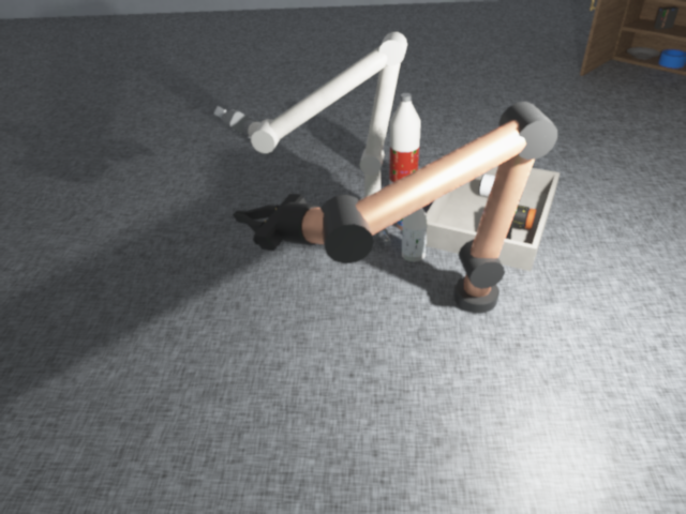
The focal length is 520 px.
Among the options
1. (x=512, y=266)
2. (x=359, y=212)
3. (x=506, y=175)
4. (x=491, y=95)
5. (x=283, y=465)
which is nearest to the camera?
(x=359, y=212)

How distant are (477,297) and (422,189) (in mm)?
440

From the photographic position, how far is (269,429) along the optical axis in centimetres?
102.2

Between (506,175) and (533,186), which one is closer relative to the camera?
(506,175)

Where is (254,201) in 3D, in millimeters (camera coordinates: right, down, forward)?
(-282, -176, 1668)

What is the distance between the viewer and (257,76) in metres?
2.547

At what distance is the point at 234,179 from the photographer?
1784 mm

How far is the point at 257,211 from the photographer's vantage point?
1006mm

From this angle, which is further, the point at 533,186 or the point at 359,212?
the point at 533,186

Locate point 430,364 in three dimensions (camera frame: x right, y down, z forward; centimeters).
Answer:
(18.9, 23.2, 112.8)

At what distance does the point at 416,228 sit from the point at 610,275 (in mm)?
503

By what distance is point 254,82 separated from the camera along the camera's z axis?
2.482m

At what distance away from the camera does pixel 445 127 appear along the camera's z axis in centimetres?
201.6

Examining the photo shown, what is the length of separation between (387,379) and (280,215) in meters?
0.430

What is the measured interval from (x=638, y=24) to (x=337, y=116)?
1509mm

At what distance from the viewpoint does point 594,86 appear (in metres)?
2.266

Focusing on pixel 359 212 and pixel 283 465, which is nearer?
pixel 359 212

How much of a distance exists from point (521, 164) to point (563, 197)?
67.3 centimetres

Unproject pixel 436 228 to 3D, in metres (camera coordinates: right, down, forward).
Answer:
(0.251, -0.076, 1.398)

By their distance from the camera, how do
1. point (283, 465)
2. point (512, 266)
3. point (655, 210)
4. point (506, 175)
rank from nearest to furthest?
point (283, 465), point (506, 175), point (512, 266), point (655, 210)

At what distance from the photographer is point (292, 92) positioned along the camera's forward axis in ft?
7.766

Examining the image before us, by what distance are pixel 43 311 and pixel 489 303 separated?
110.0 cm

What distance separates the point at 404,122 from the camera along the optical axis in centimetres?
150.6
